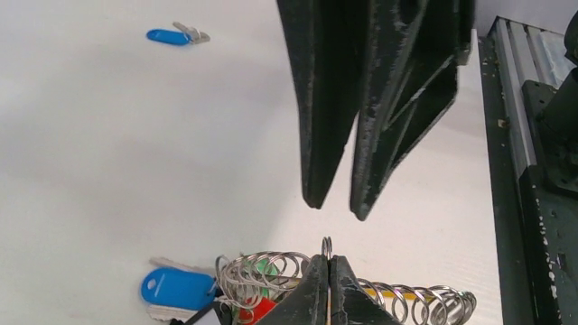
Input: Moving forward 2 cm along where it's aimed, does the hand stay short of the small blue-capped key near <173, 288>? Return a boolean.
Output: true
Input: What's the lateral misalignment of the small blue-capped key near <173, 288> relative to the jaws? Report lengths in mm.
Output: That's 92 mm left.
